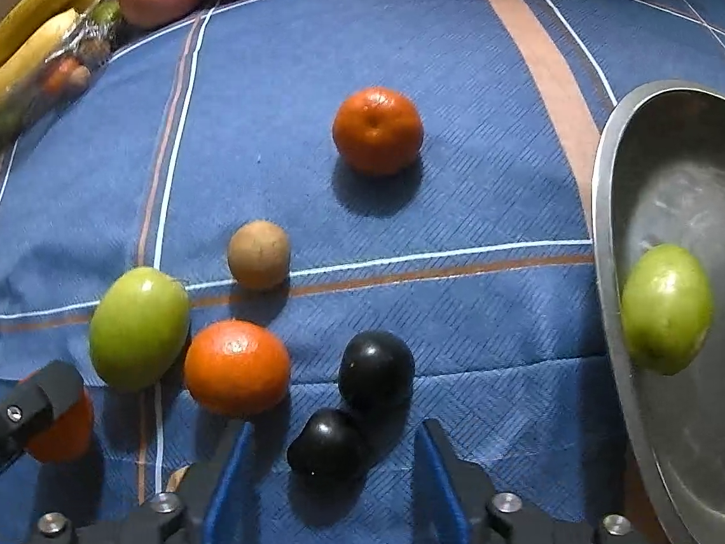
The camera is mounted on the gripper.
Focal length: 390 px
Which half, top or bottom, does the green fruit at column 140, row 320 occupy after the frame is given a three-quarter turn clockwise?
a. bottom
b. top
a.
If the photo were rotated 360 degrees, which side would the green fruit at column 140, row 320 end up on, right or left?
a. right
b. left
b.
